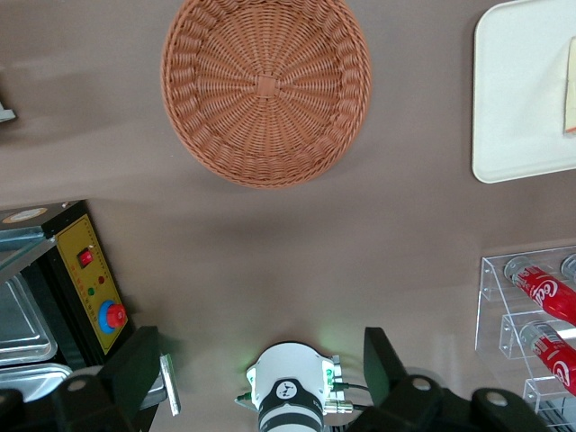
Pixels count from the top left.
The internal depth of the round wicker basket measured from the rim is 1.7 inches.
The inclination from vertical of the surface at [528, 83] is 90°.
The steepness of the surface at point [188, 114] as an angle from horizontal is 56°.
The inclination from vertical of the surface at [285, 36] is 88°.
